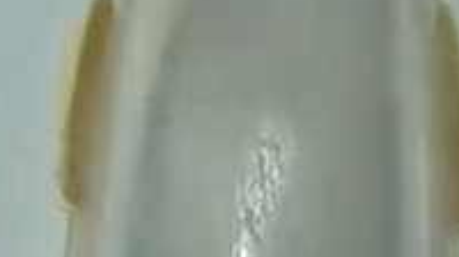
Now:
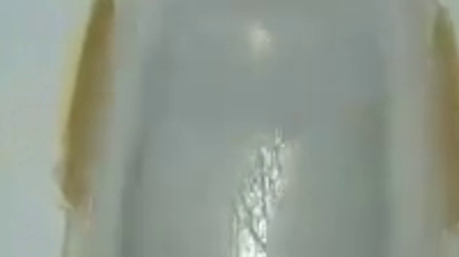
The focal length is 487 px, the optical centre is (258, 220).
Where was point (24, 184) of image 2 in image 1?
out of view
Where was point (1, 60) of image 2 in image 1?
out of view
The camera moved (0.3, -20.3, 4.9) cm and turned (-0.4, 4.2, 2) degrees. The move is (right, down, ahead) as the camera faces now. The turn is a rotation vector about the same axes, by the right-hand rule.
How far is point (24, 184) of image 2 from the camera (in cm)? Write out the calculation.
In image 1: out of view, so can't triangulate
Depth by eye ≈ 20.1 cm
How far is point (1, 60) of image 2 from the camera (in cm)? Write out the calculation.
In image 1: out of view, so can't triangulate
Depth by eye ≈ 21.6 cm
